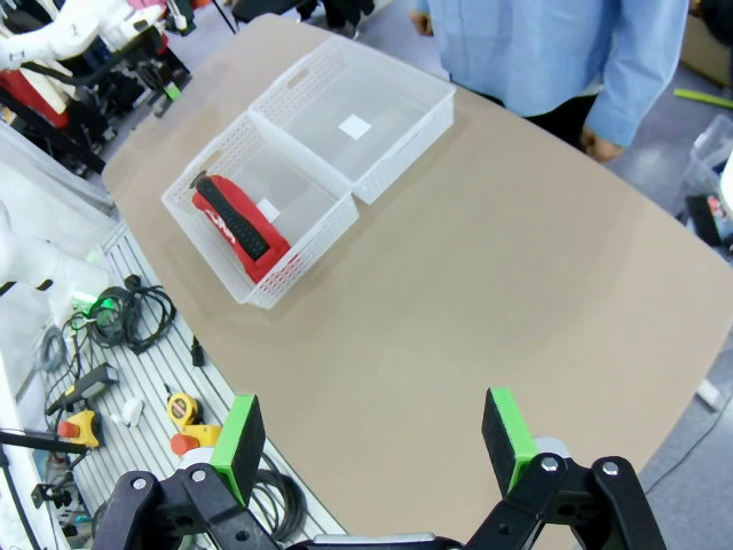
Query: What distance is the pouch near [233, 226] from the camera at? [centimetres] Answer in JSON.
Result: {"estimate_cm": 53.8}
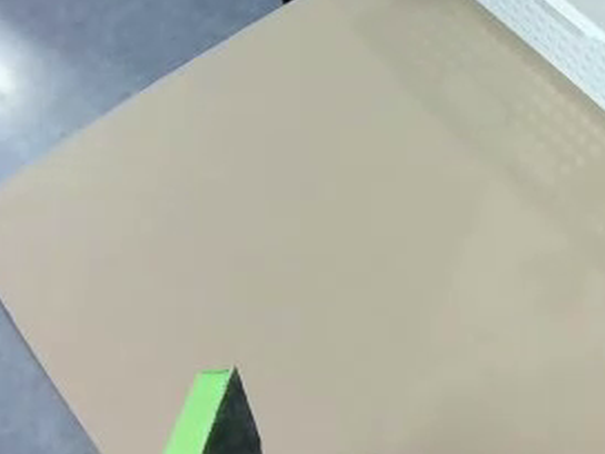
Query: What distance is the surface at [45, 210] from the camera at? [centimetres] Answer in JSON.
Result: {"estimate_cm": 54.4}
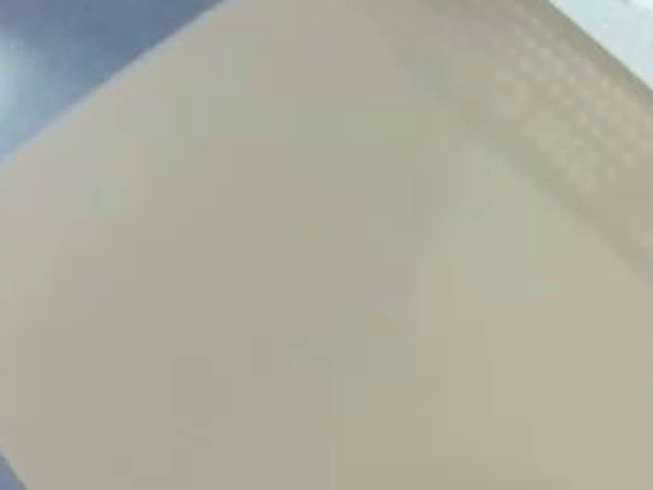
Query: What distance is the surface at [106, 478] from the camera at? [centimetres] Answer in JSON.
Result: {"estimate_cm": 44.6}
